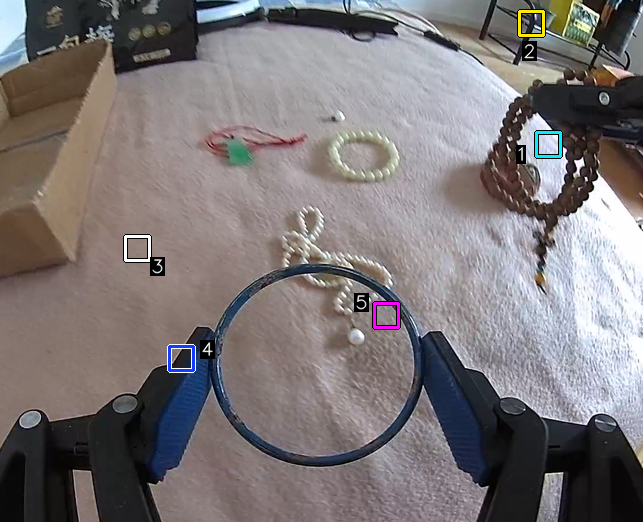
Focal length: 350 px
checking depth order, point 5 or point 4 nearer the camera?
point 4
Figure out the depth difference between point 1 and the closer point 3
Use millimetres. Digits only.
149
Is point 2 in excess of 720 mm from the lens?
Yes
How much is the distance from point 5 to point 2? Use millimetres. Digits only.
1877
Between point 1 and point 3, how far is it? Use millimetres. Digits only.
451
